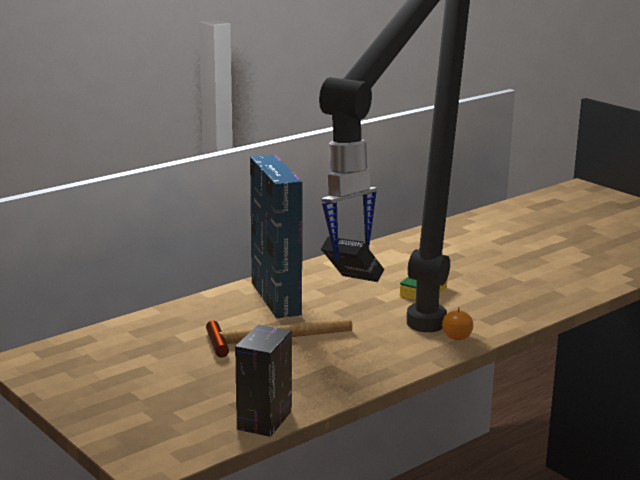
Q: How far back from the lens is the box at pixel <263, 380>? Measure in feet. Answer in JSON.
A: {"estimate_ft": 6.0}
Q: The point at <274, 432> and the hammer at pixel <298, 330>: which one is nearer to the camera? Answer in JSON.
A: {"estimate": "point at <274, 432>"}
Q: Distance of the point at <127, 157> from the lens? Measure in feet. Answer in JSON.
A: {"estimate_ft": 17.3}
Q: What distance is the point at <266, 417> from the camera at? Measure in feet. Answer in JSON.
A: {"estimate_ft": 6.0}
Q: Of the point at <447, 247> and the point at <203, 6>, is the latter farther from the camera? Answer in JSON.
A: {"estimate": true}
